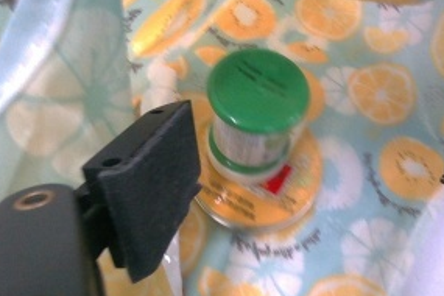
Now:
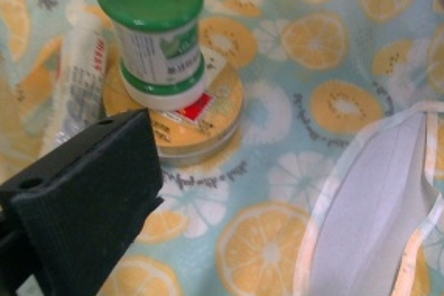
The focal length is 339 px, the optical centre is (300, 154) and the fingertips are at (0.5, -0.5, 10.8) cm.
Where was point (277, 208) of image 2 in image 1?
[351, 282]
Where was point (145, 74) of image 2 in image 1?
[240, 158]
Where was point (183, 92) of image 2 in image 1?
[268, 170]
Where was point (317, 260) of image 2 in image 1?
out of view
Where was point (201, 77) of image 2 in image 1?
[286, 153]
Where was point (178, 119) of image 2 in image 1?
[261, 193]
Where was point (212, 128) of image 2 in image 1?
[295, 204]
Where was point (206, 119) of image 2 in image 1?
[288, 193]
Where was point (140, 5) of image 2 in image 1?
[243, 96]
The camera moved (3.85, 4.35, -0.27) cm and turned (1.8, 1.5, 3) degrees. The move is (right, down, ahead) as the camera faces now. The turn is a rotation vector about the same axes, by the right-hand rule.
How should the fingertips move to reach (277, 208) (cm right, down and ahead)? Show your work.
Same point in image 1: (351, 282)
Lens distortion: small
Without the rotation = (351, 282) rotated by (-1.8, -1.5, -3) degrees = (349, 291)
Parallax in y = 291 − 208 = 83 px
Pixels from centre = 291 − 154 = 137 px
Depth = (focal length × move down − pixels from centre × move ahead) / parallax = (339 × 4.35 − 137 × (-0.27)) / 83 = (1474.65 − (-36.99)) / 83 = 1511.64 / 83 = 18.2 cm
Right of the camera = (x − centre x) × depth / focal length = (277 − 300) × 18.2 / 339 = -1.2 cm
Down from the camera = (y − centre y) × depth / focal length = (208 − 154) × 18.2 / 339 = 2.9 cm
Offset = (right, down, depth) − fingertips = (-1.2, 2.9, 18.2) − (0.5, -0.5, 10.8) = (-1.7, 3.4, 7.4) cm
Between the fingers? no
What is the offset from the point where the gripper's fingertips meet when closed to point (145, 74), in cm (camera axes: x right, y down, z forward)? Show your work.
Same point in image 1: (240, 158)
Lens distortion: small
Without the rotation = (240, 158) rotated by (-1.8, -1.5, -3) degrees = (231, 172)
Parallax in y = 172 − 74 = 98 px
Pixels from centre = 172 − 154 = 18 px
Depth = (focal length × move down − pixels from centre × move ahead) / parallax = (339 × 4.35 − 18 × (-0.27)) / 98 = (1474.65 − (-4.86)) / 98 = 1479.51 / 98 = 15.1 cm
Right of the camera = (x − centre x) × depth / focal length = (145 − 300) × 15.1 / 339 = -6.9 cm
Down from the camera = (y − centre y) × depth / focal length = (74 − 154) × 15.1 / 339 = -3.6 cm
Offset = (right, down, depth) − fingertips = (-6.9, -3.6, 15.1) − (0.5, -0.5, 10.8) = (-7.4, -3.1, 4.3) cm
Between the fingers? no
